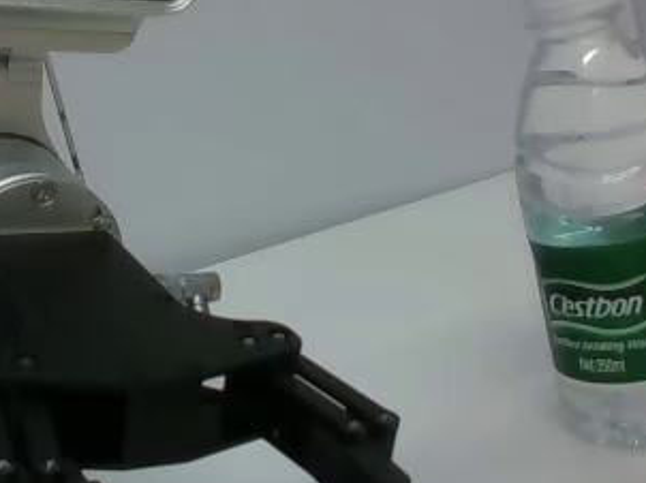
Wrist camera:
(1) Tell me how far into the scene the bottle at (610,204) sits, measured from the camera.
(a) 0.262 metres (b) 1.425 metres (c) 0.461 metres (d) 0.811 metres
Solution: (c)
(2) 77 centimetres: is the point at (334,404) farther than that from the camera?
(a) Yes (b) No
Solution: (b)
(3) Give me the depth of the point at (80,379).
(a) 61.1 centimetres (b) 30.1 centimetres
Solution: (b)
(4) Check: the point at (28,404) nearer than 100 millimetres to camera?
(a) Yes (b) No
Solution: (b)
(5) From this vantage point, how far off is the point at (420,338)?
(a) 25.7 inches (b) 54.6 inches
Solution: (a)
